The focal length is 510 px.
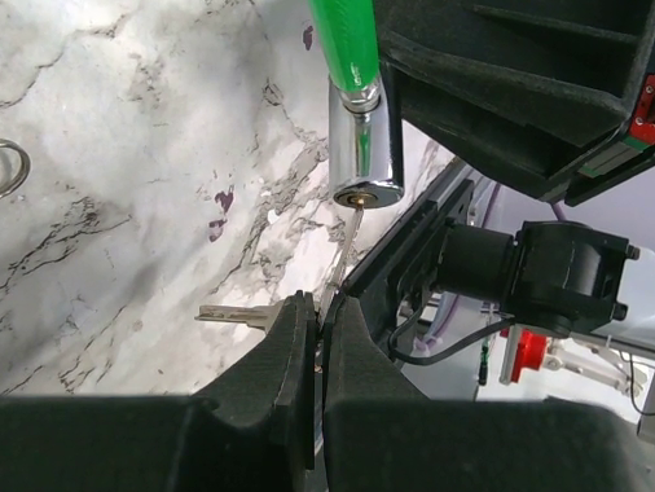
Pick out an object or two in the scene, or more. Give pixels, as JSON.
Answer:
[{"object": "green cable lock", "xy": [334, 5]}]

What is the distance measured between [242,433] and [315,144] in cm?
20.3

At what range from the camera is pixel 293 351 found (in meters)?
0.100

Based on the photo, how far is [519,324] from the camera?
0.395 metres

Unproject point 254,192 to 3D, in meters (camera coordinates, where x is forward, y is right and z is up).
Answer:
(0.205, -0.029, 0.022)

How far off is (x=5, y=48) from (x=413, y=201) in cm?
30.3

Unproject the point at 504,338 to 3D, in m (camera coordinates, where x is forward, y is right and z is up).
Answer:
(1.404, 0.496, -0.260)

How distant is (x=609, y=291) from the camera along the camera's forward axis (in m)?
0.363

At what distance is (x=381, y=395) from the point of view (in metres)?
0.079

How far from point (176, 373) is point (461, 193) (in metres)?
0.361

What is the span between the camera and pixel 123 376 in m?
0.167

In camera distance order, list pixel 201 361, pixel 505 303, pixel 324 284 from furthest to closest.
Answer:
pixel 505 303, pixel 324 284, pixel 201 361

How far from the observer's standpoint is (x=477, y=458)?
32 mm

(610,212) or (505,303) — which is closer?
(505,303)

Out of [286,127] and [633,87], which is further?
[286,127]

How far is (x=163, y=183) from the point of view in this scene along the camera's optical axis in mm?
162

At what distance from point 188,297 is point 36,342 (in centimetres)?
5.6

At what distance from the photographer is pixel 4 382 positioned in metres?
0.131
